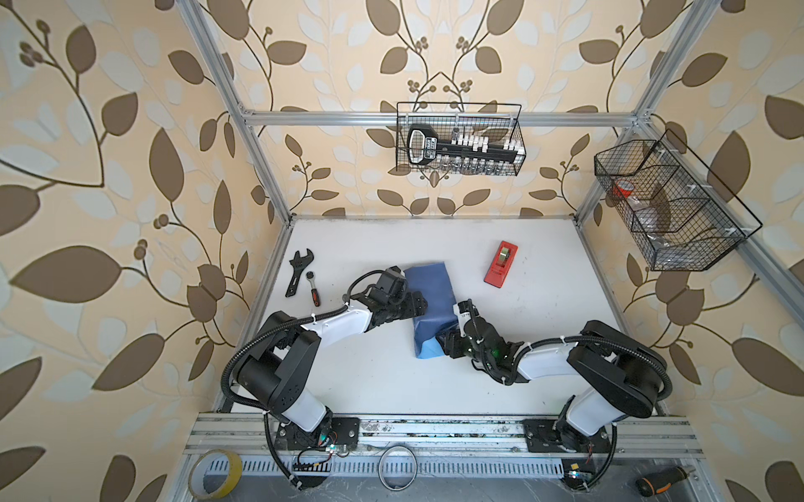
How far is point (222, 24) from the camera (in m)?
0.772
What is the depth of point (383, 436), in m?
0.763
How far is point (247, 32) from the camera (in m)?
0.784
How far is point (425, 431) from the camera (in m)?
0.766
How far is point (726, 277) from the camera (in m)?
0.695
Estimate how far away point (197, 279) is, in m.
0.784
